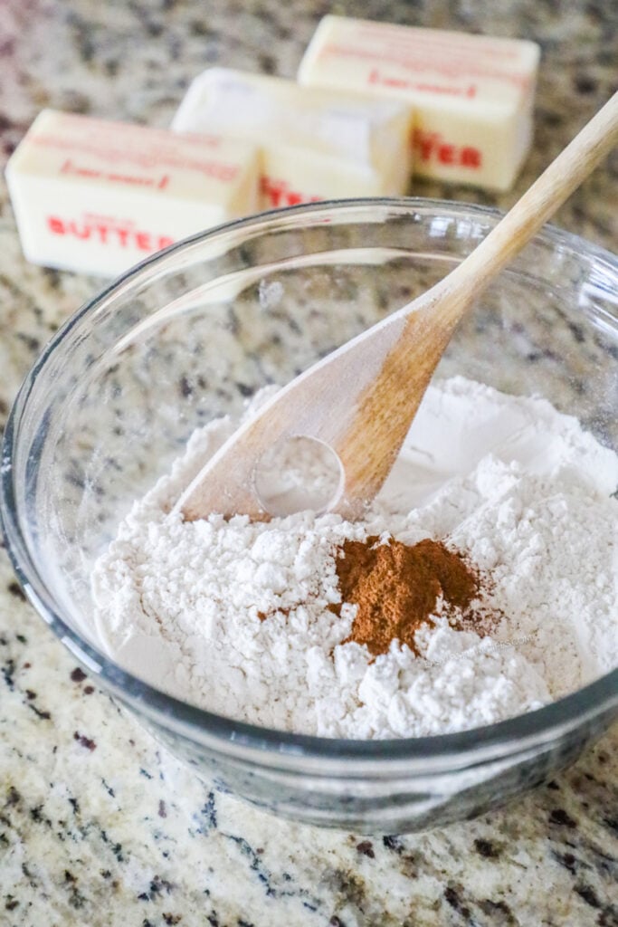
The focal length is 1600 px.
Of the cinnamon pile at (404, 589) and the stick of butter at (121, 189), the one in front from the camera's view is the cinnamon pile.
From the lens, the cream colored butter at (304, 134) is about 55.8 cm away.
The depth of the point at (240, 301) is 50.2 cm.
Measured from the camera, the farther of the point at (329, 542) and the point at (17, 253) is the point at (17, 253).
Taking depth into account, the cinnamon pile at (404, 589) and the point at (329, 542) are 2.9 cm apart.
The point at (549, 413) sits 47.9 cm from the camera.
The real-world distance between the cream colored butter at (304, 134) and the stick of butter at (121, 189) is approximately 6.8 cm.
